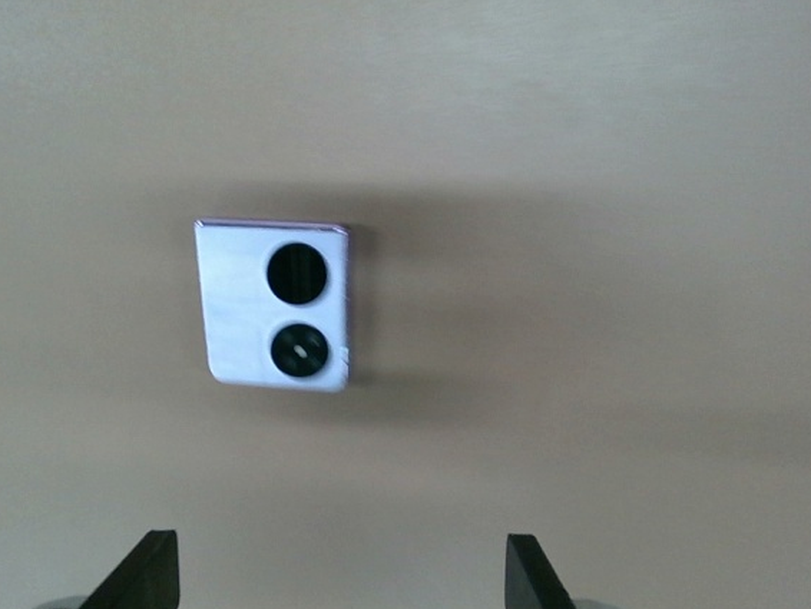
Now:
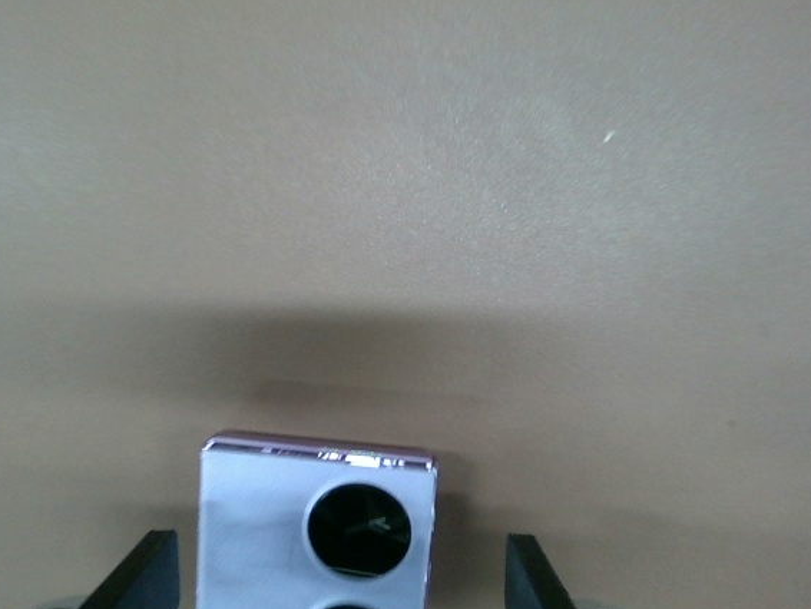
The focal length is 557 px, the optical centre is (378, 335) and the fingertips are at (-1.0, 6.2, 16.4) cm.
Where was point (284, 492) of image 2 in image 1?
[249, 250]
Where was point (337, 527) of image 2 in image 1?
[286, 275]
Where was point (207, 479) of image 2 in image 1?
[200, 245]
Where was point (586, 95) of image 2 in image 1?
out of view
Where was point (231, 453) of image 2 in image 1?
[213, 228]
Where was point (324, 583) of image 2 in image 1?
[279, 310]
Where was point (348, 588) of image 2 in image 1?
[295, 312]
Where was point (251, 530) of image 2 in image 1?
[231, 278]
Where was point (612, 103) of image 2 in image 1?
out of view
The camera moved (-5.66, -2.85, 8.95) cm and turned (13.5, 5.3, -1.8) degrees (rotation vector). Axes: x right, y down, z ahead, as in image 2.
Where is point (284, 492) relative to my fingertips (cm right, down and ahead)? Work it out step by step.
Same point in image 1: (249, 250)
Lens distortion: small
Without the rotation = (249, 250) rotated by (-13.5, -5.3, 1.8) degrees = (195, 377)
Disparity in y = 377 - 492 = -115 px
Pixels from centre = 377 - 335 = 42 px
Depth = (focal length * move down - pixels from centre * move ahead) / disparity = (557 * (-2.85) - 42 * 8.95) / (-115) = (-1587.45 - 375.9) / (-115) = -1963.35 / (-115) = 17.1 cm
Right of the camera = (x - centre x) * depth / focal length = (284 - 378) * 17.1 / 557 = -2.9 cm
Down from the camera = (y - centre y) * depth / focal length = (492 - 335) * 17.1 / 557 = 4.8 cm
From the fingertips = (right, down, depth) - fingertips = (-2.9, 4.8, 17.1) - (-1.0, 6.2, 16.4) = (-1.9, -1.4, 0.7) cm
Between the fingers? maybe
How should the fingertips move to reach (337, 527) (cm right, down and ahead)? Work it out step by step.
Same point in image 1: (286, 275)
Lens distortion: small
Without the rotation = (286, 275) rotated by (-13.5, -5.3, 1.8) degrees = (232, 403)
Disparity in y = 403 - 527 = -124 px
Pixels from centre = 403 - 335 = 68 px
Depth = (focal length * move down - pixels from centre * move ahead) / disparity = (557 * (-2.85) - 68 * 8.95) / (-124) = (-1587.45 - 608.6) / (-124) = -2196.05 / (-124) = 17.7 cm
Right of the camera = (x - centre x) * depth / focal length = (337 - 378) * 17.7 / 557 = -1.3 cm
Down from the camera = (y - centre y) * depth / focal length = (527 - 335) * 17.7 / 557 = 6.1 cm
From the fingertips = (right, down, depth) - fingertips = (-1.3, 6.1, 17.7) - (-1.0, 6.2, 16.4) = (-0.3, -0.1, 1.3) cm
Between the fingers? maybe
